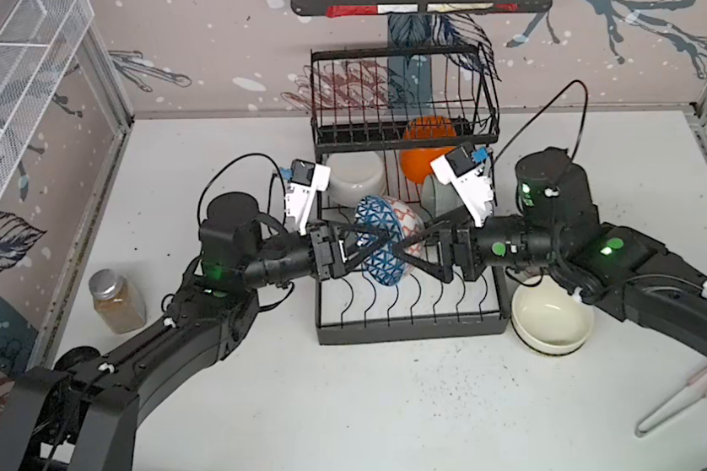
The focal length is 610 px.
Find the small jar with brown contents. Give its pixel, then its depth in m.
(107, 289), 0.860 m
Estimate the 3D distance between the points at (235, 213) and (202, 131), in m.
0.593
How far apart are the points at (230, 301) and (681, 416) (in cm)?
63.8
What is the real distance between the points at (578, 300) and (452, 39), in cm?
68.5
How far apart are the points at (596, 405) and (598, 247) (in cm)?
37.1
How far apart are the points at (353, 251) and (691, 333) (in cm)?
41.5
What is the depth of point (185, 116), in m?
1.259
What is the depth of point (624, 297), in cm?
57.0
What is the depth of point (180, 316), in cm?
60.9
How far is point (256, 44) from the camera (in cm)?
115.6
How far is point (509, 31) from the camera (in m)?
1.148
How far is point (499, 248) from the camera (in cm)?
67.0
